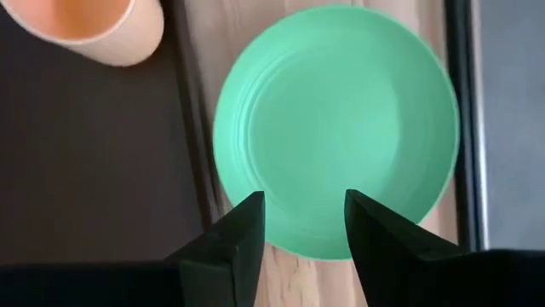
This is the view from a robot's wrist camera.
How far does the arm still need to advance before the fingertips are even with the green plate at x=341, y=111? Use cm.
20.3
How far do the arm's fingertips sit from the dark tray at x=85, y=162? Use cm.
25.4
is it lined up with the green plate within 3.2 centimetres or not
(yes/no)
No
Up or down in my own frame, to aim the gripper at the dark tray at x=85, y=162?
down
